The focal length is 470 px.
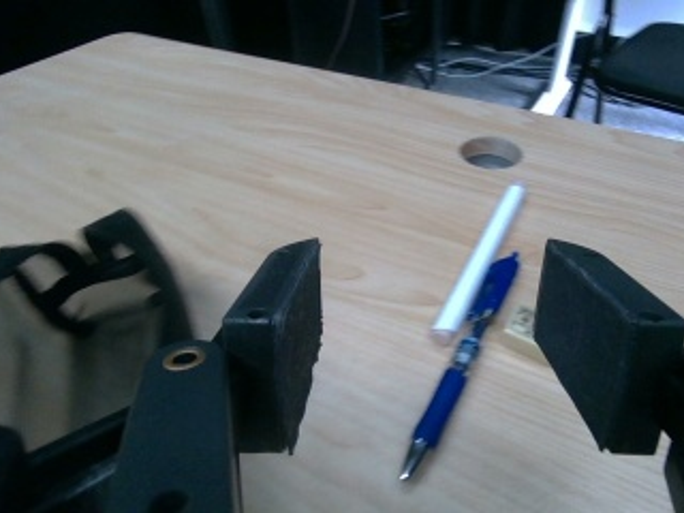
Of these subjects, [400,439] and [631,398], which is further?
[400,439]

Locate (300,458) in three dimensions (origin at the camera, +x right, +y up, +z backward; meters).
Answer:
(-0.017, -0.087, -0.202)

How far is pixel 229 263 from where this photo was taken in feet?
0.97

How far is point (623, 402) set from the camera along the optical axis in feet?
0.23

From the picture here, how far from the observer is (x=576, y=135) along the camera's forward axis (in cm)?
37.5

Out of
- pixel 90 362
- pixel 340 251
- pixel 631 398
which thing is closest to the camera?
pixel 631 398

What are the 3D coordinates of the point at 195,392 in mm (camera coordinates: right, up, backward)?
(-19, -18, -63)

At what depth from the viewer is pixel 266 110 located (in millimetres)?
450

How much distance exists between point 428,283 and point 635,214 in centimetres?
15.6

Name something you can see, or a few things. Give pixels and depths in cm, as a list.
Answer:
- blue pen (462, 362): 21.5 cm
- small beige block (520, 321): 22.7 cm
- pouch (37, 330): 26.1 cm

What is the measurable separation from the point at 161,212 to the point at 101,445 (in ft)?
0.97

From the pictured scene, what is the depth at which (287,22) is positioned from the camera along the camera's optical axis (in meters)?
1.48

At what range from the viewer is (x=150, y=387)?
0.06 m

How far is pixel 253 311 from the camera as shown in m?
0.07

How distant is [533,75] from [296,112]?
171.0 centimetres

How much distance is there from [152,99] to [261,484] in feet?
1.36

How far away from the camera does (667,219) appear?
29.0 cm

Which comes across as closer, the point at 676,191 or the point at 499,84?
the point at 676,191
